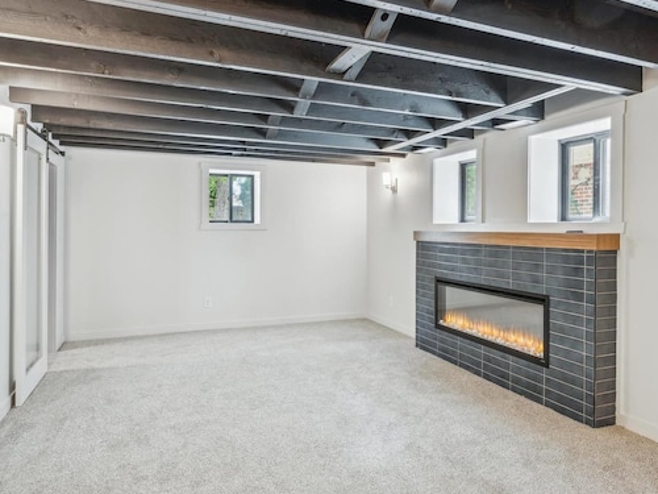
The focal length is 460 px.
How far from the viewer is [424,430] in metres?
3.00

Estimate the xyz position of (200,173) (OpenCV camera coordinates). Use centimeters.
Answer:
(-163, -94, 576)

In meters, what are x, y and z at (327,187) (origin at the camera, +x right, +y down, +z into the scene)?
(-0.03, -0.84, 6.47)

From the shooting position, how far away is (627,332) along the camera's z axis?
304 centimetres

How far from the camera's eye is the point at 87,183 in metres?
5.31

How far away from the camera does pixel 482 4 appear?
1.91 metres

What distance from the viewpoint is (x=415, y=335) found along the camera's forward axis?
17.4 ft

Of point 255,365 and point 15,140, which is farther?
point 255,365

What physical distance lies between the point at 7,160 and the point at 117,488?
238 cm

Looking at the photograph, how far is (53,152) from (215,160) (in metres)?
1.82

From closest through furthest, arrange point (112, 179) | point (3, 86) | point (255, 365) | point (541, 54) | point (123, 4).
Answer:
point (123, 4)
point (541, 54)
point (3, 86)
point (255, 365)
point (112, 179)

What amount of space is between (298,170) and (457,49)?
4.15 m

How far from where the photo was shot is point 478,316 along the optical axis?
4241 mm

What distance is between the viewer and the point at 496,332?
4.04 meters

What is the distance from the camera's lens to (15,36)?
6.70 feet

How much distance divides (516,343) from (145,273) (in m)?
4.22

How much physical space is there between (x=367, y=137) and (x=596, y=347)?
8.92 feet

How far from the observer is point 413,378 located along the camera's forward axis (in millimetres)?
4000

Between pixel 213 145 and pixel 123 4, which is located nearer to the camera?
pixel 123 4

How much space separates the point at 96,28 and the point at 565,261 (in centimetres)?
320

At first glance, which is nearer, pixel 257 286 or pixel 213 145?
pixel 213 145

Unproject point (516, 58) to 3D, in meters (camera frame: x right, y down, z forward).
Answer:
(1.01, -1.02, 2.45)

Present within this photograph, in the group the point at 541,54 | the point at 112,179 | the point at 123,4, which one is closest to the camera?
the point at 123,4
